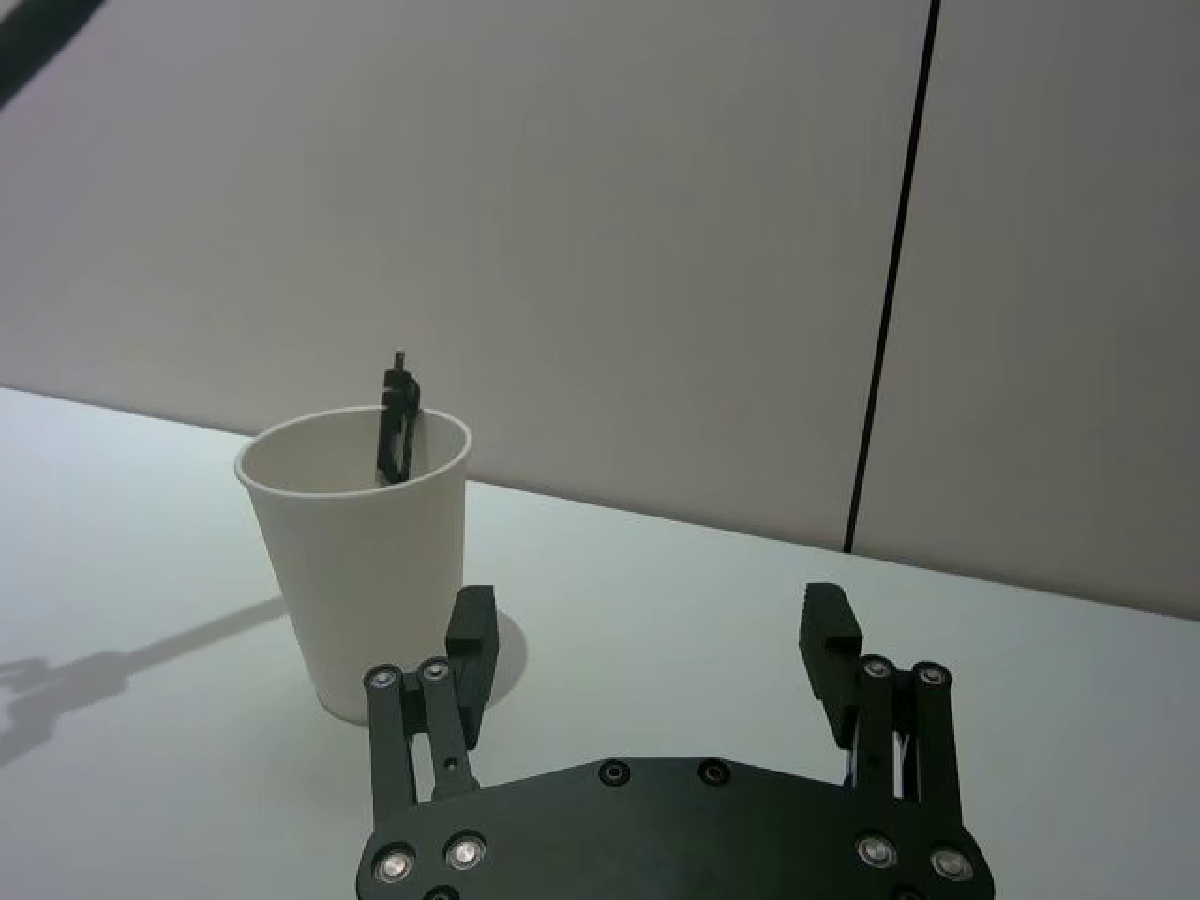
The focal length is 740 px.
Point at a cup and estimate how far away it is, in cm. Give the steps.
Pixel: (364, 554)
Edge pixels: (282, 588), (463, 522)
Apparent size = √((463 − 282)² + (588 − 522)²) = 193 px
Actual size ≈ 7.1 cm
Depth = focal length × actual size / apparent size = 740 × 7.1 / 193 = 27.2 cm
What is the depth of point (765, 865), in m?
0.10
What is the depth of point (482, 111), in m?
0.42
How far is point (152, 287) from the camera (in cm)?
56.7
